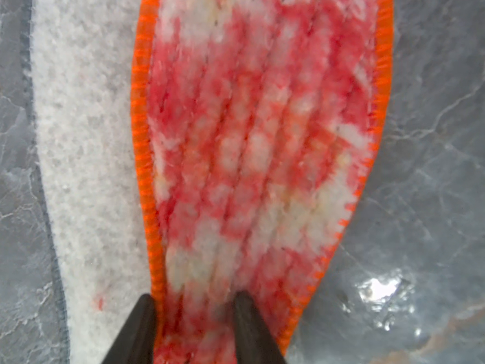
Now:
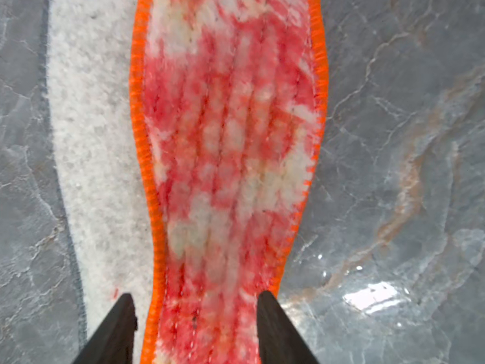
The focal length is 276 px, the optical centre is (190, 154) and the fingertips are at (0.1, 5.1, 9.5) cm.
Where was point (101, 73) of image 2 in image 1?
[99, 50]
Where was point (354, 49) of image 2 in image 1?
[467, 39]
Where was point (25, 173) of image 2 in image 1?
[29, 202]
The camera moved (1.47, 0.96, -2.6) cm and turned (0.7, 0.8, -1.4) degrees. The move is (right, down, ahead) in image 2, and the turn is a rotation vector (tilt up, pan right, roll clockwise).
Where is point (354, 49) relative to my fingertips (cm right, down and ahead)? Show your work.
Match in image 1: (467, 39)
Lens distortion: small
With the camera's turn undone = (467, 39) rotated by (-0.7, -0.8, 1.4) degrees = (461, 51)
Parallax in x = 461 - 354 = 107 px
Pixels from centre = 461 - 190 = 271 px
Depth = (focal length * move right - pixels from centre * move ahead) / parallax = (276 * 1.47 - 271 * (-2.6)) / 107 = (405.72 - (-704.6)) / 107 = 1110.32 / 107 = 10.4 cm
Right of the camera ~ 6.2 cm
Down from the camera ~ -3.7 cm
From the fingertips = (right, down, depth) - fingertips = (6.2, -3.7, 10.4) - (0.1, 5.1, 9.5) = (6.1, -8.8, 0.9) cm
Between the fingers? no
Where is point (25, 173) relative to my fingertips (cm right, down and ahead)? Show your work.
Match in image 1: (29, 202)
Lens distortion: small
With the camera's turn undone = (29, 202) rotated by (-0.7, -0.8, 1.4) degrees = (22, 202)
Parallax in y = 202 - 173 = 29 px
Pixels from centre = 202 - 154 = 48 px
Depth = (focal length * move down - pixels from centre * move ahead) / parallax = (276 * 0.96 - 48 * (-2.6)) / 29 = (264.96 - (-124.8)) / 29 = 389.76 / 29 = 13.4 cm
Right of the camera = (x - centre x) * depth / focal length = (25 - 190) * 13.4 / 276 = -8.0 cm
Down from the camera = (y - centre y) * depth / focal length = (173 - 154) * 13.4 / 276 = 0.9 cm
From the fingertips = (right, down, depth) - fingertips = (-8.0, 0.9, 13.4) - (0.1, 5.1, 9.5) = (-8.1, -4.2, 3.9) cm
Between the fingers? no
